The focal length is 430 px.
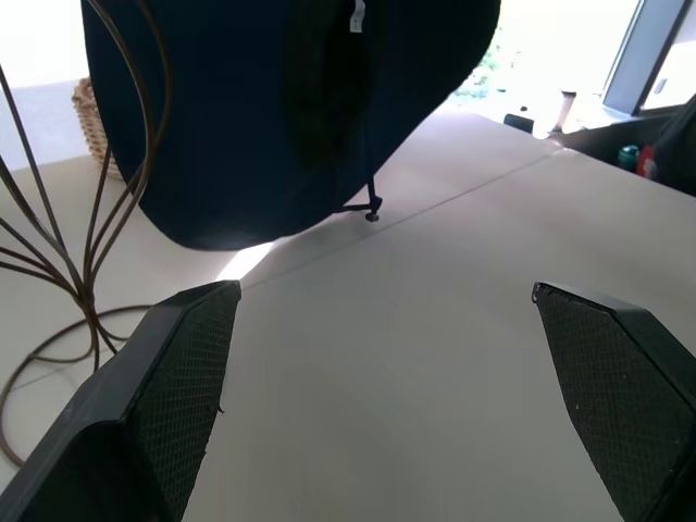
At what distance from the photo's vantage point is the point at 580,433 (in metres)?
0.08

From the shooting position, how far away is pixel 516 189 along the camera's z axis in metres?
0.62

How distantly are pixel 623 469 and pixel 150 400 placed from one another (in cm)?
7.4

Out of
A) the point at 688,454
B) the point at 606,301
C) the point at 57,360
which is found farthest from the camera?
the point at 57,360

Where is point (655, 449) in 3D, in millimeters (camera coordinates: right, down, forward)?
(46, 28, 62)

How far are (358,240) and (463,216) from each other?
15.0 cm

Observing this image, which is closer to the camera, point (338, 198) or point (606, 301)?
point (606, 301)

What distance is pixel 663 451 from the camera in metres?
0.06

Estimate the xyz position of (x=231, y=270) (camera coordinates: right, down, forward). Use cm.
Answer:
(-11.7, 0.9, 43.9)

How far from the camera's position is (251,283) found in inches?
16.68

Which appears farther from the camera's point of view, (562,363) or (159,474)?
(562,363)

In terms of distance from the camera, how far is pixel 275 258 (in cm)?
45.6

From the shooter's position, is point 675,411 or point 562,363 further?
point 562,363

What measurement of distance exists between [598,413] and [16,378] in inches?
15.60

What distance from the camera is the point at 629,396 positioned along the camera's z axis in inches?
2.68

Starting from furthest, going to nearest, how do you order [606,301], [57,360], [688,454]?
[57,360], [606,301], [688,454]

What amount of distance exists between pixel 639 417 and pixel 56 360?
39.3 centimetres

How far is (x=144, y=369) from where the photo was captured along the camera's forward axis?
63mm

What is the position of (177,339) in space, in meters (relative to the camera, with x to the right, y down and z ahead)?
(-0.027, 0.013, 0.070)

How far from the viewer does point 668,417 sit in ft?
0.20

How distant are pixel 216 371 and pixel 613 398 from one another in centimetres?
7.3

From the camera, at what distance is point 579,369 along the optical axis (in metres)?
0.08

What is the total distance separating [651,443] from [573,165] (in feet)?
2.50
